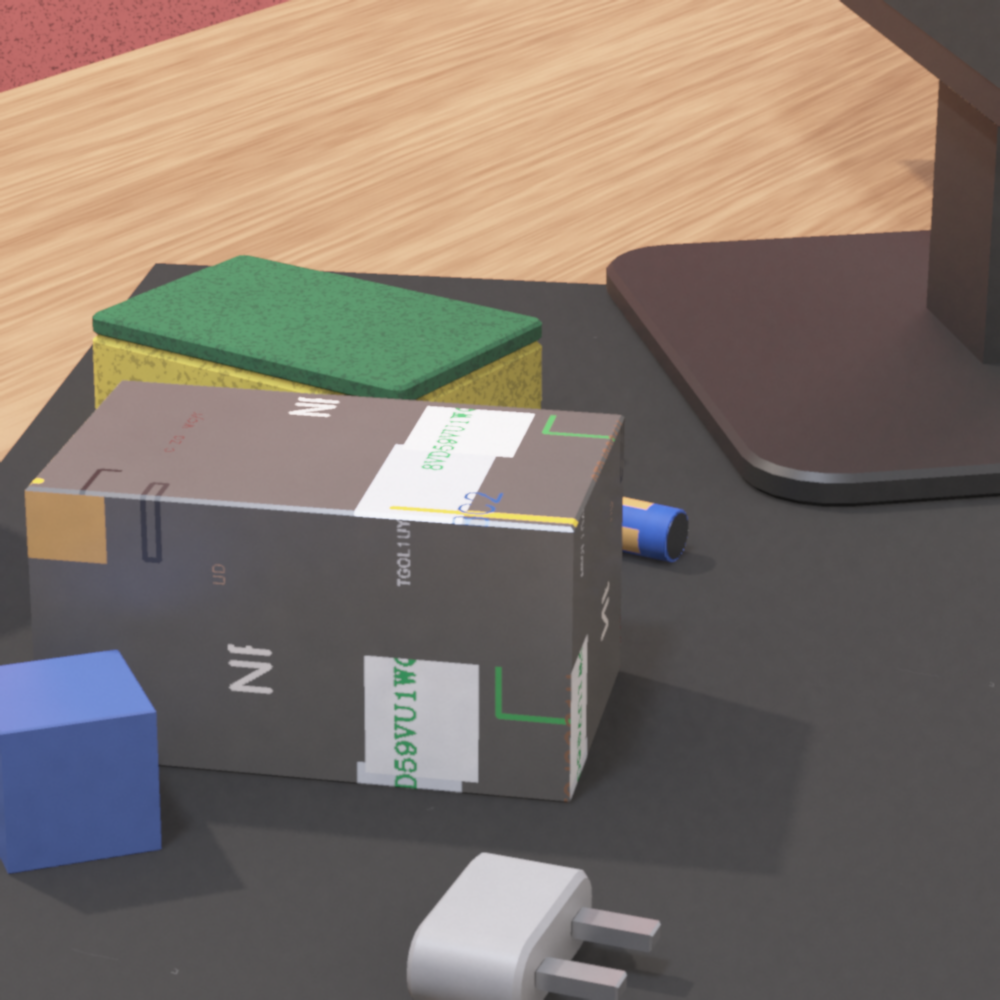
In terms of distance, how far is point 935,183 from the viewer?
1.031 meters

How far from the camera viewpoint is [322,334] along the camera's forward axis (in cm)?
93.3

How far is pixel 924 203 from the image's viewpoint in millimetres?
1197

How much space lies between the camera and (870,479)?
91.4cm

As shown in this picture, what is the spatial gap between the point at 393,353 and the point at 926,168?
382 mm

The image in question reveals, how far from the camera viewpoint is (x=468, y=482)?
2.456ft

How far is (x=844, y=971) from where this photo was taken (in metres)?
0.679

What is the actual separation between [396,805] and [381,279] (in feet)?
1.267

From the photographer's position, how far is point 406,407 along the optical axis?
0.794m

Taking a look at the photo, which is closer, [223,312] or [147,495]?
[147,495]

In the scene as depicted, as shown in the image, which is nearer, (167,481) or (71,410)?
(167,481)

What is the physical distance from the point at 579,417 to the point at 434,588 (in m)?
0.075

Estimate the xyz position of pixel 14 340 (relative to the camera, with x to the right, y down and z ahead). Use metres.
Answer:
(-0.154, -0.051, 1.050)

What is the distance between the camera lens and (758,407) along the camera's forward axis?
96.3 cm

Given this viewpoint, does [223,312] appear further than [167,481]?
Yes

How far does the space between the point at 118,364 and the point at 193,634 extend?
21.3cm

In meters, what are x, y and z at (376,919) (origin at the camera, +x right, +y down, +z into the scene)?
(-0.026, 0.089, 0.698)
